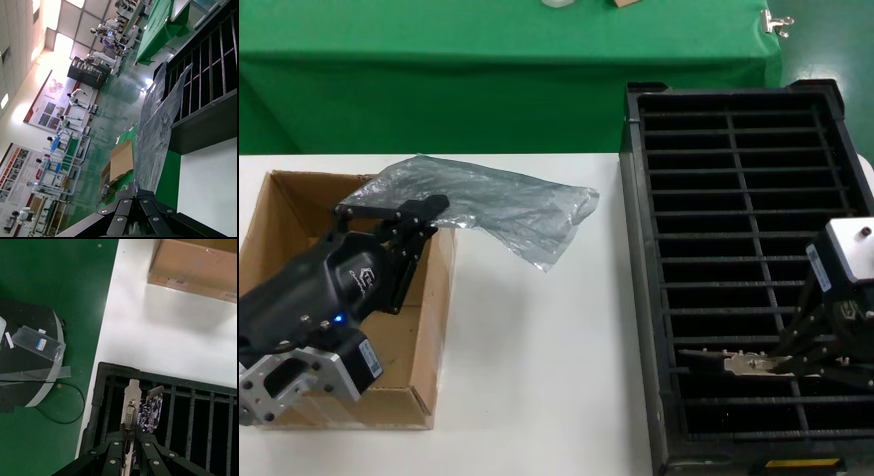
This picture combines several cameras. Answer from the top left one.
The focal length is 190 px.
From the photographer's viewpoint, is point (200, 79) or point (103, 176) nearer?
point (200, 79)

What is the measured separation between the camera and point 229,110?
16.37 inches

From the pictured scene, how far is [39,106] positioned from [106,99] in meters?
2.969

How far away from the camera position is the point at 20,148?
725.3 centimetres

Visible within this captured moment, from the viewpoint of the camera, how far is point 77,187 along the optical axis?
19.742 feet

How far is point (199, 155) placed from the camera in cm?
60.8

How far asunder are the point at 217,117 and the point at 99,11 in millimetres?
7821

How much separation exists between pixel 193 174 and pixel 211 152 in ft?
0.303

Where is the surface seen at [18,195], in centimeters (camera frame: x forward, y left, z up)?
(676.8, 344.4, -264.8)

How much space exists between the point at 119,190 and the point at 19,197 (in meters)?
6.983

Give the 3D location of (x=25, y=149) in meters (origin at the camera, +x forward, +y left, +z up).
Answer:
(7.289, 3.465, -1.163)

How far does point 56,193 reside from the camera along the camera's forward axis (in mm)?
6378

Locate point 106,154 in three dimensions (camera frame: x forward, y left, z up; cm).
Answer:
(443.7, 27.2, -82.6)

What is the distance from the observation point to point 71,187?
6405 millimetres

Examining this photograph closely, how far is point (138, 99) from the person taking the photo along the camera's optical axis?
381.4 cm

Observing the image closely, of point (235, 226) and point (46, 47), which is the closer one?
point (235, 226)

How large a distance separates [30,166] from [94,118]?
2926 mm

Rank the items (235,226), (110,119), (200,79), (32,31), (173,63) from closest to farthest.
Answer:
1. (235,226)
2. (200,79)
3. (173,63)
4. (110,119)
5. (32,31)

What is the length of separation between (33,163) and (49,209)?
212.4cm

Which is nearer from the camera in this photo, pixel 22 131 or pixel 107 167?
pixel 107 167

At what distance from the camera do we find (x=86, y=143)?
6987mm

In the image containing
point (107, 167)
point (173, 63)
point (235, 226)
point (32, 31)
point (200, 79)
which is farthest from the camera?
point (32, 31)

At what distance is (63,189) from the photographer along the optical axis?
644.5cm
